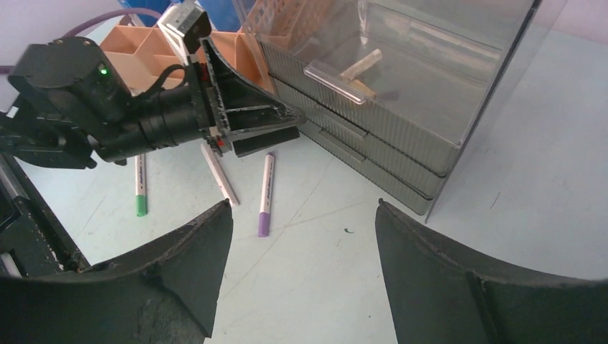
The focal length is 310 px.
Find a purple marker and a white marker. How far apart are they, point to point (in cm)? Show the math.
Purple marker: pixel (269, 163), depth ≈ 43.7 cm
White marker: pixel (216, 164), depth ≈ 45.4 cm
Difference across the image ≈ 8.0 cm
Depth difference = 45.4 − 43.7 = 1.7 cm
Distance = √(difference across the image² + depth difference²) = √(8.0² + 1.7²) = 8.2 cm
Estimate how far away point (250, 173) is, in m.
0.44
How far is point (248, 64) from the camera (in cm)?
48.6
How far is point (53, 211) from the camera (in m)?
0.47
